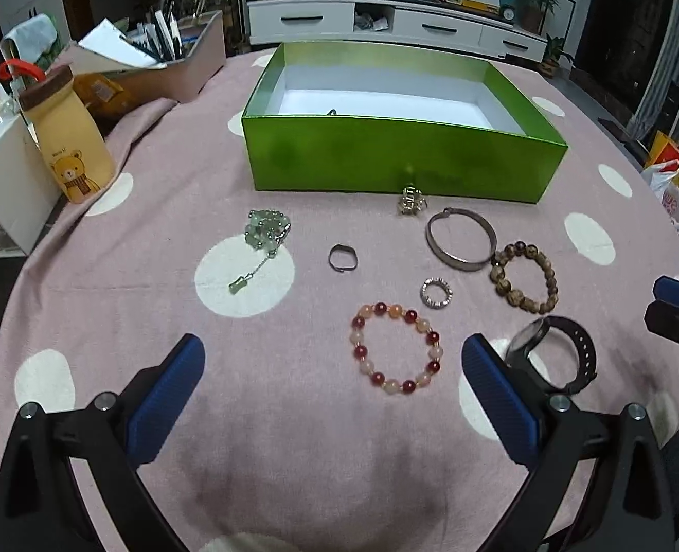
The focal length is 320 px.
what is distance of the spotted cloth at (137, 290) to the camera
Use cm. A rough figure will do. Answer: 20
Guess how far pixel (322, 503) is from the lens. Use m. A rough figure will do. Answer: 0.14
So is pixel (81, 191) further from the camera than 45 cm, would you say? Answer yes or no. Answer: No
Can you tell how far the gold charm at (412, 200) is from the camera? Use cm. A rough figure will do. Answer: 24
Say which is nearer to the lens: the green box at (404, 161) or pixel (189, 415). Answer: pixel (189, 415)
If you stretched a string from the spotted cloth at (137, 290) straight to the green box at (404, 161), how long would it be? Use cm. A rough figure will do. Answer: 23
